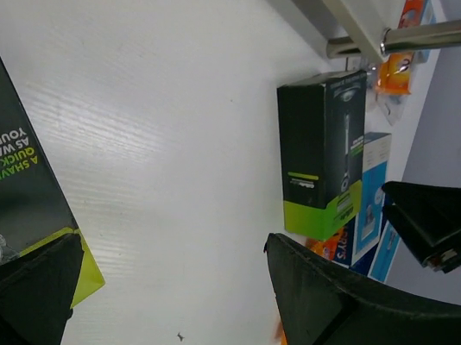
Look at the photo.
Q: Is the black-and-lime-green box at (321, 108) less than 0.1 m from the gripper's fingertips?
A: No
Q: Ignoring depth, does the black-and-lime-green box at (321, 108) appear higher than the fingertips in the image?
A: Yes
